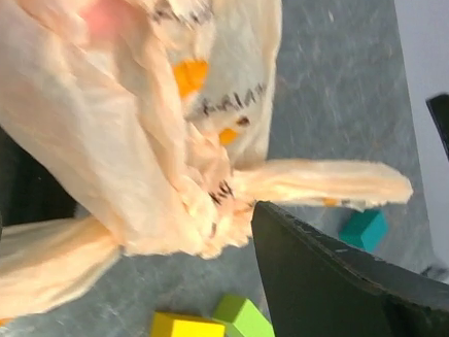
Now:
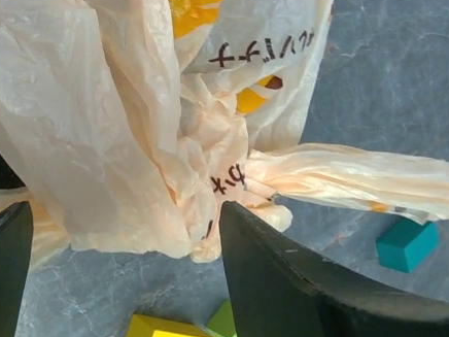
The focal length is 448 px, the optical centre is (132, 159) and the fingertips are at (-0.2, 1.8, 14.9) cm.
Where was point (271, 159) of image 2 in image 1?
[247, 175]
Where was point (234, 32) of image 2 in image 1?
[212, 91]
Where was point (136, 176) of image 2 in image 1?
[163, 197]
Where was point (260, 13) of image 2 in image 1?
[229, 78]
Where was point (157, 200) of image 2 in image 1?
[177, 212]
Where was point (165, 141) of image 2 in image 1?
[181, 171]
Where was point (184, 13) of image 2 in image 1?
[182, 86]
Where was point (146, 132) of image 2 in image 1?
[166, 166]
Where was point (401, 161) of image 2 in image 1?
[339, 165]
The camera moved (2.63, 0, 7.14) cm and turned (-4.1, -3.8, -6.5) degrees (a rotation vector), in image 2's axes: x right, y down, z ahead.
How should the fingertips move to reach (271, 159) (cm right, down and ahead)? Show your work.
In image 1: (247, 175)
Lens distortion: small
Without the rotation = (247, 175) rotated by (4.1, 3.8, 6.5) degrees = (278, 158)
Shift in x = 278 - 271 = 7 px, too small to triangulate
Depth ≈ 20.4 cm
Right of the camera = (x - centre x) · depth / focal length = (271 - 132) · 20.4 / 448 = 6.3 cm
Down from the camera = (y - centre y) · depth / focal length = (159 - 159) · 20.4 / 448 = 0.0 cm
Offset = (right, down, depth) - fingertips = (6.3, 0.0, 20.4) - (-0.2, 1.8, 14.9) = (6.5, -1.8, 5.5) cm
Between the fingers? no
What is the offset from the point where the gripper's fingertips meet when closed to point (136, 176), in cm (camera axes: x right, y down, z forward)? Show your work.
In image 1: (163, 197)
Lens distortion: small
Without the rotation = (163, 197) rotated by (4.1, 3.8, 6.5) degrees = (190, 170)
Shift in x = 190 - 136 = 54 px
Pixels from centre = 190 - 132 = 58 px
Depth = (focal length · move right - pixels from centre · move ahead) / shift = (448 · 2.63 - 58 · 7.14) / 54 = (1178.24 - 414.12) / 54 = 764.12 / 54 = 14.2 cm
Right of the camera = (x - centre x) · depth / focal length = (136 - 132) · 14.2 / 448 = 0.1 cm
Down from the camera = (y - centre y) · depth / focal length = (176 - 159) · 14.2 / 448 = 0.5 cm
Offset = (right, down, depth) - fingertips = (0.1, 0.5, 14.2) - (-0.2, 1.8, 14.9) = (0.3, -1.3, -0.7) cm
Between the fingers? maybe
